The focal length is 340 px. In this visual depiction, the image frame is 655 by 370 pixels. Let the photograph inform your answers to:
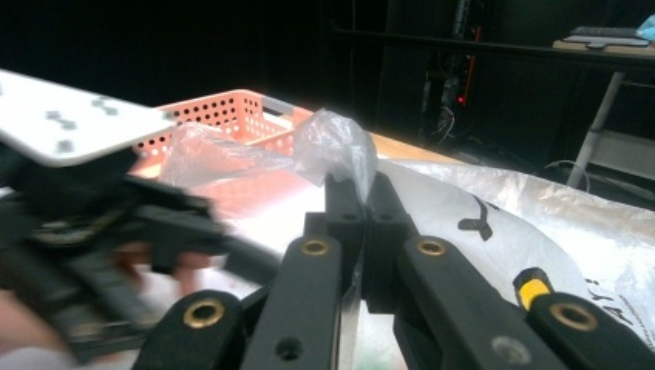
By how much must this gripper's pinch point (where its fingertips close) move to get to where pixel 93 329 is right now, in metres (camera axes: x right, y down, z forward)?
(-0.096, 0.048, 0.012)

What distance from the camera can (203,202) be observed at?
0.647 feet

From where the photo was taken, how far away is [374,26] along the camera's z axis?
1.441 metres

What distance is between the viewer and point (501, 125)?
1.784m

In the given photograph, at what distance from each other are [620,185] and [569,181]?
7.06 inches

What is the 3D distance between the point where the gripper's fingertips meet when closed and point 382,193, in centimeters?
2.0

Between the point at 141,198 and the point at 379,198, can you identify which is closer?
the point at 379,198

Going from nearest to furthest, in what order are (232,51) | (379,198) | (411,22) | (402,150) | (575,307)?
1. (575,307)
2. (379,198)
3. (402,150)
4. (232,51)
5. (411,22)

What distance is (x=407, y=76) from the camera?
176.0 centimetres

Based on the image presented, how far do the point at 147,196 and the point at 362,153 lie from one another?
0.139 m

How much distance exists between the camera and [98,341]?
0.124m

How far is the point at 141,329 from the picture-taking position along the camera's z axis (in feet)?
0.425

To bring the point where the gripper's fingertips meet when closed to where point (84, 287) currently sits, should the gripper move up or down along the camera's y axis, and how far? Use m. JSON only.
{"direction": "down", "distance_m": 0.035}

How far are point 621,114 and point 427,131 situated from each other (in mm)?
878

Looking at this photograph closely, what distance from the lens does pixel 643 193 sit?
54.75 inches

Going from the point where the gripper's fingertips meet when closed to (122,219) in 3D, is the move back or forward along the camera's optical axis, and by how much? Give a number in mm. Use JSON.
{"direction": "forward", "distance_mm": 58}

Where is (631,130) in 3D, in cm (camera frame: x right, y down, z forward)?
(117.0, -21.0, 128.3)

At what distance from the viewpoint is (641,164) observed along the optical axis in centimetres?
128.9

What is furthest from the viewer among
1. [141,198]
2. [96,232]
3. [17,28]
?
[17,28]

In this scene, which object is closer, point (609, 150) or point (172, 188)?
point (172, 188)

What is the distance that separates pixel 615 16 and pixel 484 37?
56.6 cm

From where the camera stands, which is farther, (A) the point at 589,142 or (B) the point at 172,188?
(A) the point at 589,142

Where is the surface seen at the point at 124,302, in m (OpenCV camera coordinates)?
(-0.081, 0.048, 0.134)

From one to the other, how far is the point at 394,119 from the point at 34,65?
1484mm

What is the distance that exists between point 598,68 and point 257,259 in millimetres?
1013

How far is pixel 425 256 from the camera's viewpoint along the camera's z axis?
68 mm

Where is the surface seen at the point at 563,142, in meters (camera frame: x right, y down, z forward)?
(1.056, -0.189, 1.491)
